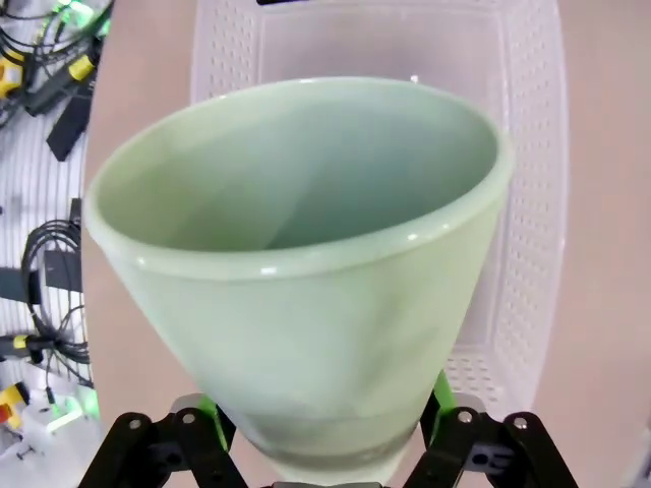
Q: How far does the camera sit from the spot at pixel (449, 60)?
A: Around 9.7 inches
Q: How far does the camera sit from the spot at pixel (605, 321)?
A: Around 9.6 inches
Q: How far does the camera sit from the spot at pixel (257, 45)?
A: Around 10.5 inches
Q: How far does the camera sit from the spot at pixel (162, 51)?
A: Around 11.2 inches
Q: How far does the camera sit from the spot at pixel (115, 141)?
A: Around 11.8 inches
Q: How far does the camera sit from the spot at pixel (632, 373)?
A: Around 9.5 inches
